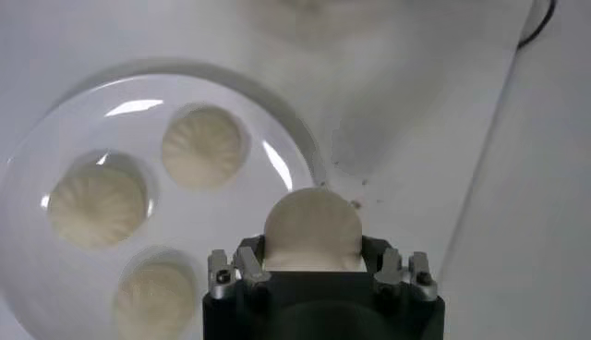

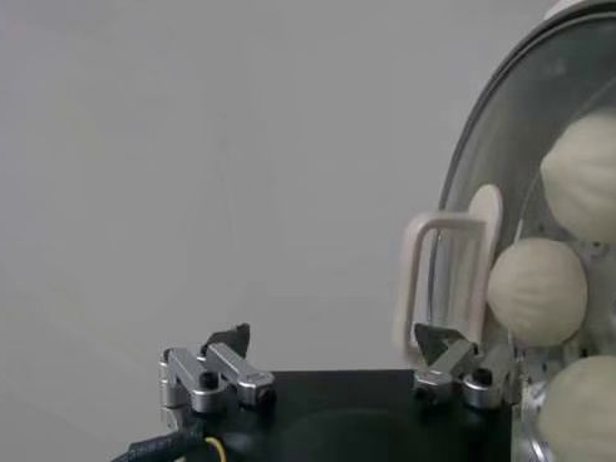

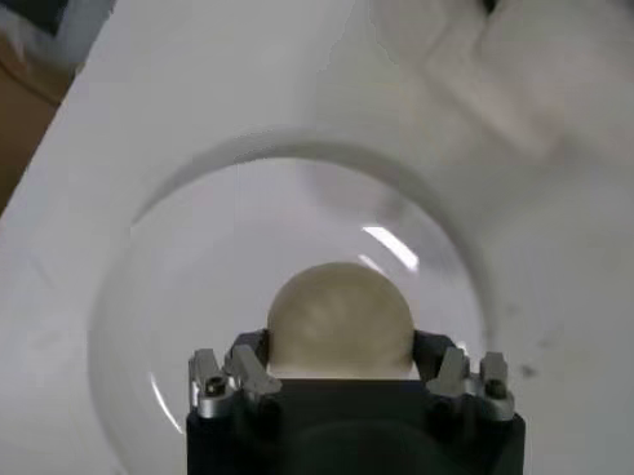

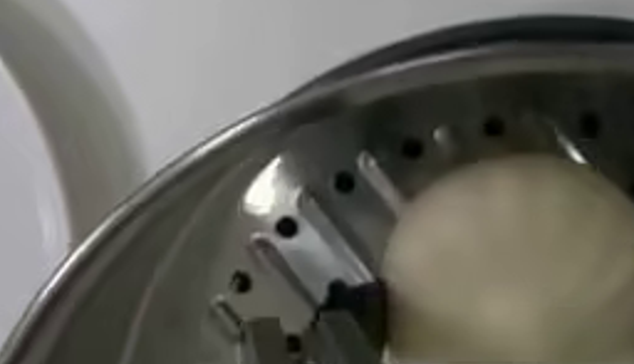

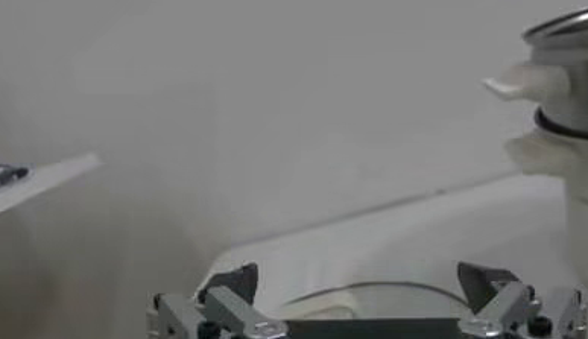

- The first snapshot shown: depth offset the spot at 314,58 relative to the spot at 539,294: -0.08 m.
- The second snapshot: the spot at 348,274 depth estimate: 0.57 m.
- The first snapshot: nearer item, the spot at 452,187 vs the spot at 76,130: The spot at 76,130.
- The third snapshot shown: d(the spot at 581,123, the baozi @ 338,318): 0.13 m.
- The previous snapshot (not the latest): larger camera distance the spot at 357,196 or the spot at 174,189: The spot at 357,196.
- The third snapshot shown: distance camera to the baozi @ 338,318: 0.21 m.
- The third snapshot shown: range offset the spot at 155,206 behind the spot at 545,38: 0.19 m.
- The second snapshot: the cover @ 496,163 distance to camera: 0.33 m.
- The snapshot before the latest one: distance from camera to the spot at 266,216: 0.25 m.
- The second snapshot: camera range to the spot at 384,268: 0.57 m.
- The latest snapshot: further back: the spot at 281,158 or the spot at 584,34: The spot at 281,158.
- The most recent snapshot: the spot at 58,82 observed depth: 0.79 m.
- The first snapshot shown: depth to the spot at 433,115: 0.40 m.
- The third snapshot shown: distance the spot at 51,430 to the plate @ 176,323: 0.14 m.
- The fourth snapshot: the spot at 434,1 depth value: 0.37 m.
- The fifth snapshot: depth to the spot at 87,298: 0.89 m.
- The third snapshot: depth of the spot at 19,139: 0.99 m.
